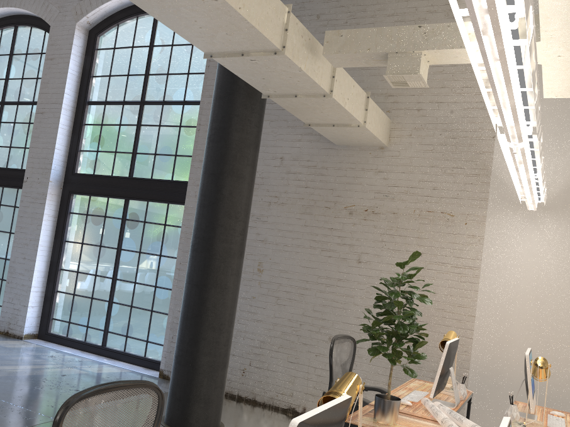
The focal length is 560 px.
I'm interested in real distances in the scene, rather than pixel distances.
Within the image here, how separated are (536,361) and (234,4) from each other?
2931 mm

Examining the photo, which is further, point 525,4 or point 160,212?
point 160,212

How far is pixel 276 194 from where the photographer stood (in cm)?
653

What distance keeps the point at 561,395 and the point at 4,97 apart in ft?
29.9

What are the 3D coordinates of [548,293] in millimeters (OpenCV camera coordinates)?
(2436, 746, 5168)

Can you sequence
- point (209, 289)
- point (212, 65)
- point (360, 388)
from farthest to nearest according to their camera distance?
point (212, 65) → point (209, 289) → point (360, 388)

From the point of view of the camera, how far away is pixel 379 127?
5681 millimetres

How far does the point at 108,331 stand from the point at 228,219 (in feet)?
11.7

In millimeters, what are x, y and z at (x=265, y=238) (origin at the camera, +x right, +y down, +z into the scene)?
(-225, 287, 6517)

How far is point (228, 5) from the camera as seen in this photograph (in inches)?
122

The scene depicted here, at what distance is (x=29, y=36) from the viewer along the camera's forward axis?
9283mm

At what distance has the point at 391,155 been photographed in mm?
5998

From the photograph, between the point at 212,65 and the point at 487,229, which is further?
the point at 212,65

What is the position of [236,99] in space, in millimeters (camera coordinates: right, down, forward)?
(-454, -1079, 5266)

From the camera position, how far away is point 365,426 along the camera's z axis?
3287 millimetres

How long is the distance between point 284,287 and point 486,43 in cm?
484

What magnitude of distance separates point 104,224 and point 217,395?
3.83m

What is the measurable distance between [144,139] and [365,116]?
3.85 metres

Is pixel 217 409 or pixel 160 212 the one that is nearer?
pixel 217 409

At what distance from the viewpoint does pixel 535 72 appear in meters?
2.15

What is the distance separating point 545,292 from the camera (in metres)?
5.18

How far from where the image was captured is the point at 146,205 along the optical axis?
775 centimetres

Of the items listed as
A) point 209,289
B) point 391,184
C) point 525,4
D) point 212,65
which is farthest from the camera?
point 212,65
